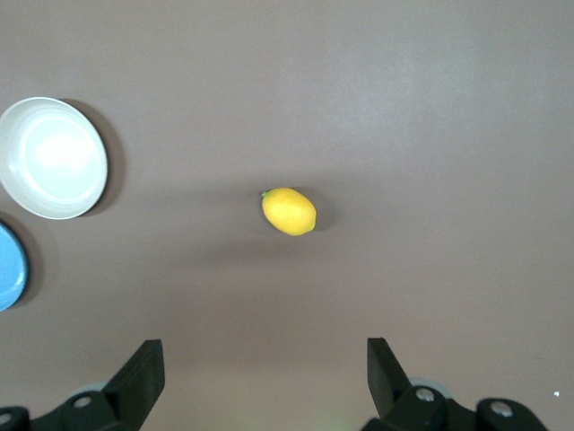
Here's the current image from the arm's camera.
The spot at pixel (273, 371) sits twenty-four inches from the camera.
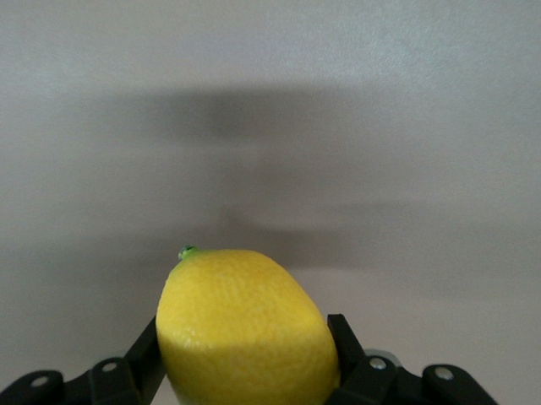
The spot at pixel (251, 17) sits seven inches from the camera.
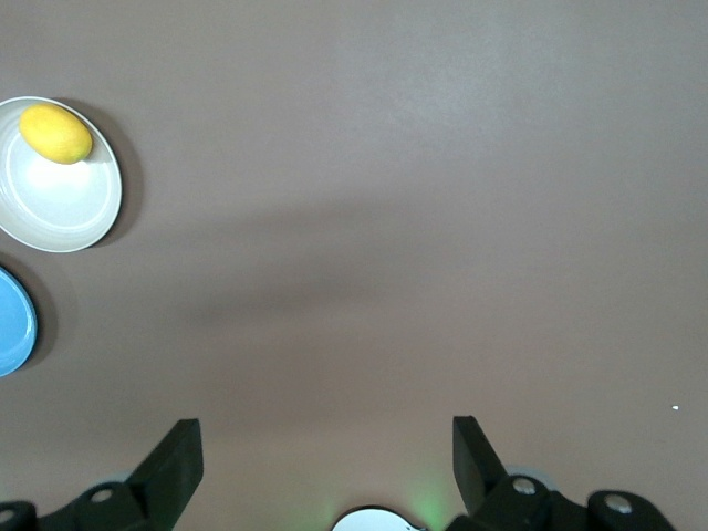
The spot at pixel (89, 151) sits twenty-one inches from the camera.
